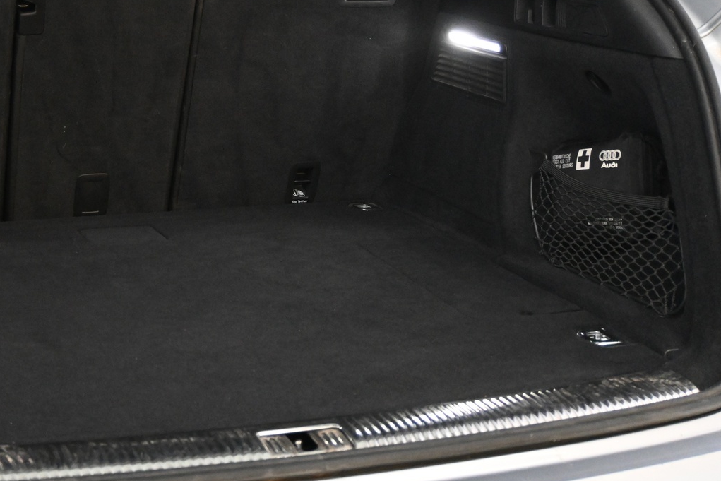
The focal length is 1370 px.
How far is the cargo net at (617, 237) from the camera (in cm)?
184.8
